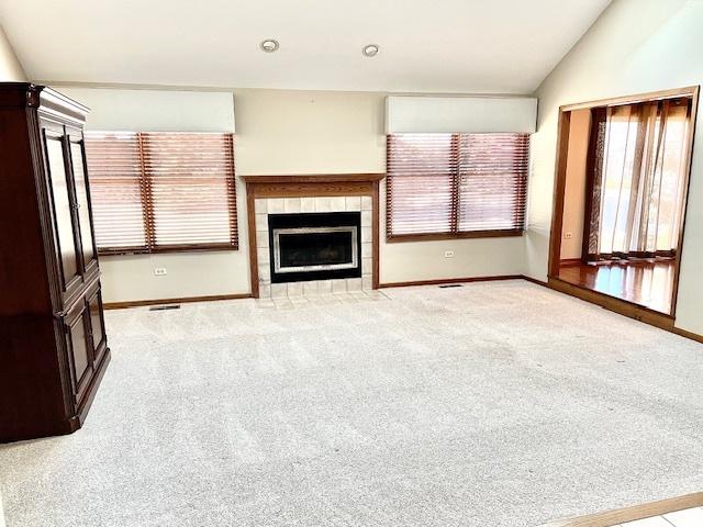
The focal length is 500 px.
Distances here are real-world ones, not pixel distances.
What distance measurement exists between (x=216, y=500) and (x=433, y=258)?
15.2 feet

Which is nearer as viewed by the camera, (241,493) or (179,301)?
(241,493)

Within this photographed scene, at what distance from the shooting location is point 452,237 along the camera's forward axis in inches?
256

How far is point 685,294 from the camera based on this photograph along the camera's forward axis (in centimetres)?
441

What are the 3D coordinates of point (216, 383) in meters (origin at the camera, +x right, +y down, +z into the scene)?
(-0.97, 0.87, 3.62)

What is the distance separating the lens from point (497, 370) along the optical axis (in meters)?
3.79

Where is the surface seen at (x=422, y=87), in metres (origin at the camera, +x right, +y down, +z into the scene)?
(0.85, -2.11, 6.00)

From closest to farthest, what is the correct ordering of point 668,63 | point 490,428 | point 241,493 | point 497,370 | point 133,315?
point 241,493 < point 490,428 < point 497,370 < point 668,63 < point 133,315

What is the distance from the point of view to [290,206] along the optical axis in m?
5.86

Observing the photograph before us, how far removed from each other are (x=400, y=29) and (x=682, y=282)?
356 centimetres

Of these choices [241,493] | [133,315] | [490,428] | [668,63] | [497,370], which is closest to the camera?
[241,493]

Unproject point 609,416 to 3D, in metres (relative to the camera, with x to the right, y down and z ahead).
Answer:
(1.58, 0.94, 3.08)

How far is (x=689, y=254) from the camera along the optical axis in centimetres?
438

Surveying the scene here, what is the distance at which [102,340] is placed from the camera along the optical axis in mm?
3965

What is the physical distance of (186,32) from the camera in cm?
477

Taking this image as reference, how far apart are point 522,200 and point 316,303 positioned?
10.2 ft

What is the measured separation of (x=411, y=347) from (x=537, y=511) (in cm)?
211

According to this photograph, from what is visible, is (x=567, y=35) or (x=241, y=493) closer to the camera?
(x=241, y=493)

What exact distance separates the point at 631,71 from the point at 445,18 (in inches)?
73.9

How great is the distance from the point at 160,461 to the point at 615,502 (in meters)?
2.24

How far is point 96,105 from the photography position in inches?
201

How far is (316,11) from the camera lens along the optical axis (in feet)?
15.4
